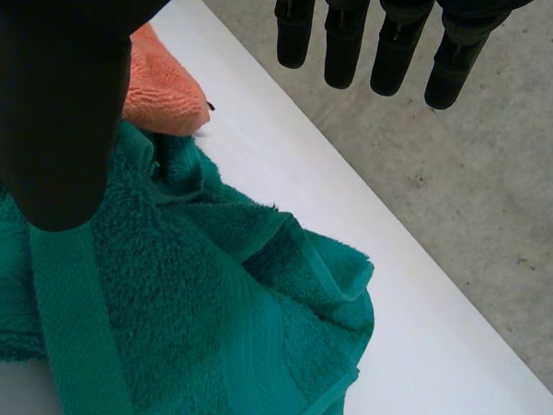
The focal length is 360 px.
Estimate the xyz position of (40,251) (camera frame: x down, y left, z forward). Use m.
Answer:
(0.015, 0.079, 0.121)

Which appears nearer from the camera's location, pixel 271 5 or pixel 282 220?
pixel 282 220

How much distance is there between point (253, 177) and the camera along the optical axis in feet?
1.357

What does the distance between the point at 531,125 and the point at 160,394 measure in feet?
2.012

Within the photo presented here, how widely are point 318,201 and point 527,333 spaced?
0.422 meters

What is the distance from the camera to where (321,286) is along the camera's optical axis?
0.683 ft

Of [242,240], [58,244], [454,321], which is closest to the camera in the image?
[58,244]

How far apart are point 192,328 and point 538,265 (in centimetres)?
60.5

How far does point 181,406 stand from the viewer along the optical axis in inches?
5.88

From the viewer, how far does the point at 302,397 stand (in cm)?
19.6

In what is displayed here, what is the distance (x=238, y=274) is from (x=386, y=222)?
0.470 m

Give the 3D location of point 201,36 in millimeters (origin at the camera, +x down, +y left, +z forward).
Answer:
(-295, 129, 619)

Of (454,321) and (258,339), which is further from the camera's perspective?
(454,321)

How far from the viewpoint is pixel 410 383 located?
1.058 feet

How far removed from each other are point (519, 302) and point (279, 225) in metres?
0.571

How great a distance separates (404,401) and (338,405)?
11.8 centimetres

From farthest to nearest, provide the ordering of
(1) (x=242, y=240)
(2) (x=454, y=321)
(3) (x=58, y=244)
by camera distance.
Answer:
(2) (x=454, y=321) → (1) (x=242, y=240) → (3) (x=58, y=244)

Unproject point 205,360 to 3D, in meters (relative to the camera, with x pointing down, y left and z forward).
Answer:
(0.066, 0.031, 0.157)

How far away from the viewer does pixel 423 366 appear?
35.8 cm

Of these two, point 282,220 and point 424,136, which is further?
point 424,136

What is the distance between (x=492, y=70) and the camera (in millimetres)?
548

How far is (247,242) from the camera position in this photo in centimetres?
17.8

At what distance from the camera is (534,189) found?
54.6 cm
